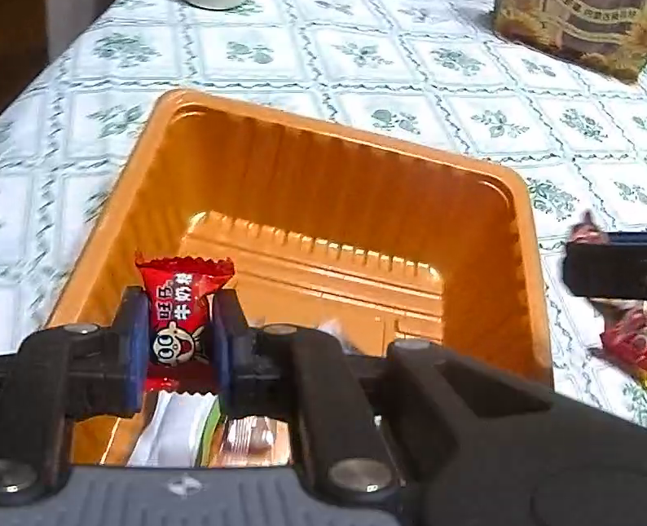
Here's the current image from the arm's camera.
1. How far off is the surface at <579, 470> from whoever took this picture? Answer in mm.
Approximately 66 mm.
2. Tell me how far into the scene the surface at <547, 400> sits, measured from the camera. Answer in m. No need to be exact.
Close to 0.08 m.
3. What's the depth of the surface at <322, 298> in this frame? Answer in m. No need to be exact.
About 0.34 m from the camera.
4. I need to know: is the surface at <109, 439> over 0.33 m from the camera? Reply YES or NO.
NO
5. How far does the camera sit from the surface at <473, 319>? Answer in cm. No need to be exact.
Depth: 32 cm.
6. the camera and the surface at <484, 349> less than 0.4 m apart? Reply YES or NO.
YES
